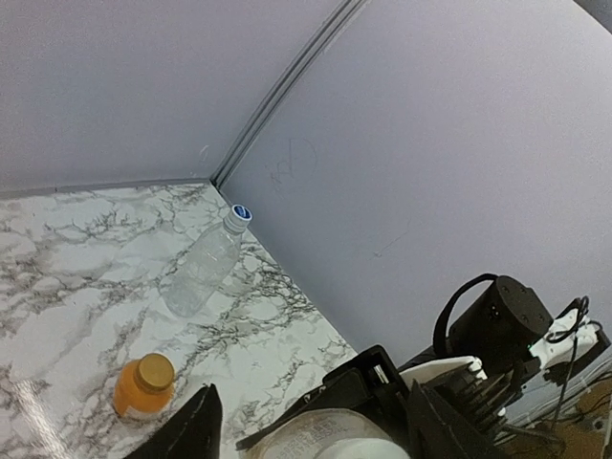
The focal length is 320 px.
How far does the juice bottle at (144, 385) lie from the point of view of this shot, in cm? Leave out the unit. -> 26.7
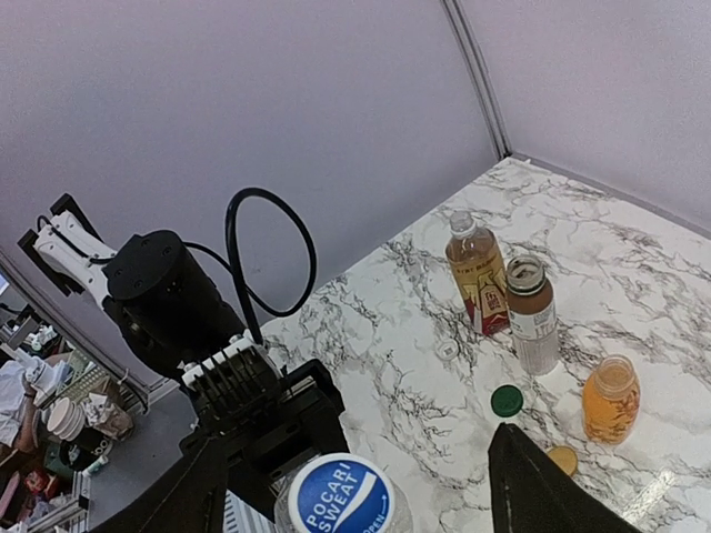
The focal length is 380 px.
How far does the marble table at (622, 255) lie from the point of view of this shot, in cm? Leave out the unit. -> 47.2
